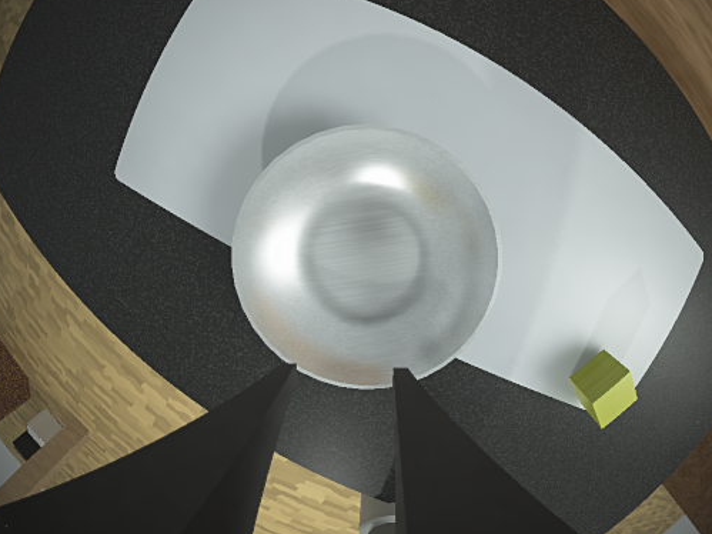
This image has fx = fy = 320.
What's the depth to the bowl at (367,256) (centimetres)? about 23.0 cm
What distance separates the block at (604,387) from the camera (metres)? about 0.209 m
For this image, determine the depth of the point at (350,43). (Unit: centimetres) about 19.7 cm
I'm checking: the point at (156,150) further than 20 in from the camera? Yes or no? no
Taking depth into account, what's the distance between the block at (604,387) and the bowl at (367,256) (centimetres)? about 23.6 cm
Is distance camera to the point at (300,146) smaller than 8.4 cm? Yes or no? no
